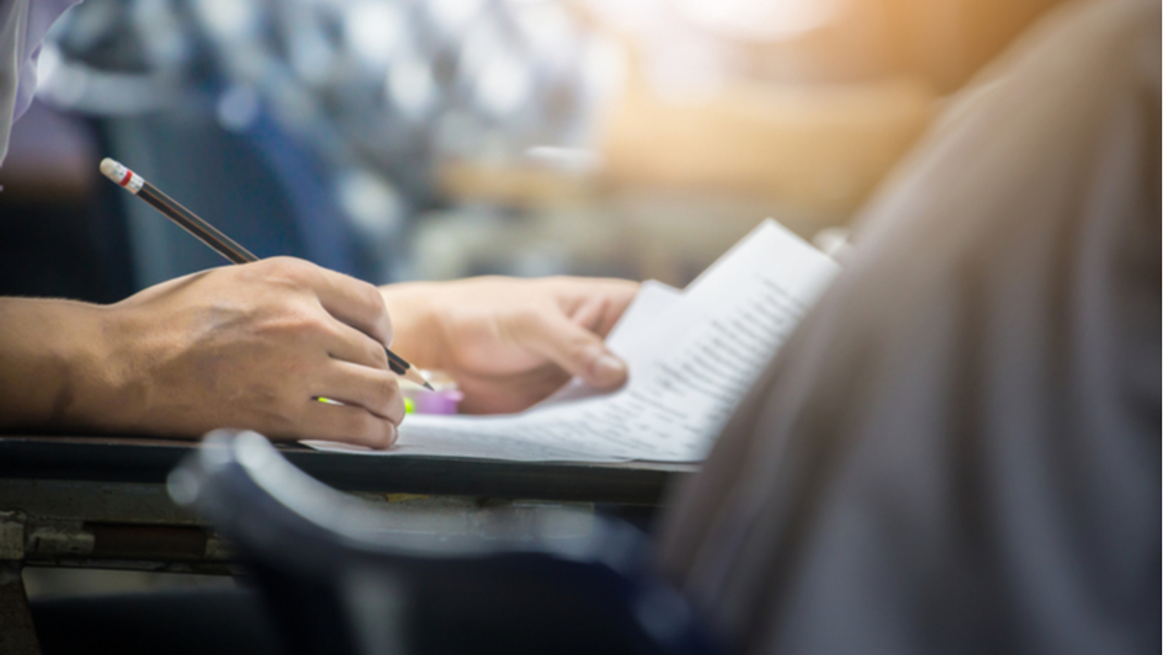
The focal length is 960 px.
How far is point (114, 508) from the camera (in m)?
0.313
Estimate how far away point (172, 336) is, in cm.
36.1
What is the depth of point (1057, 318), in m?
0.186
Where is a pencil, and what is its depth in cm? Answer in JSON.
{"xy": [214, 239], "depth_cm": 39.5}
